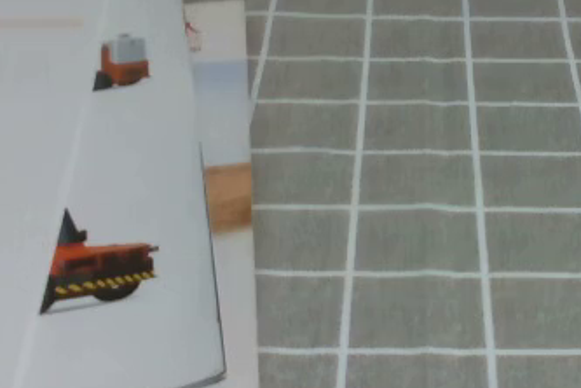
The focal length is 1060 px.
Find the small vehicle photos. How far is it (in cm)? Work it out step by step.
Pixel: (103, 266)
Opposite edges: (53, 262), (138, 283)
Span in pixels = √((138 - 53)² + (283 - 262)²) = 88 px
Actual span ≈ 3.2 cm
Depth = focal length · actual span / span in pixels = 1060 · 3.2 / 88 = 38.5 cm
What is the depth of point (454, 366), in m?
0.35
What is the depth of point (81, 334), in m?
0.34
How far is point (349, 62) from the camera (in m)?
0.50
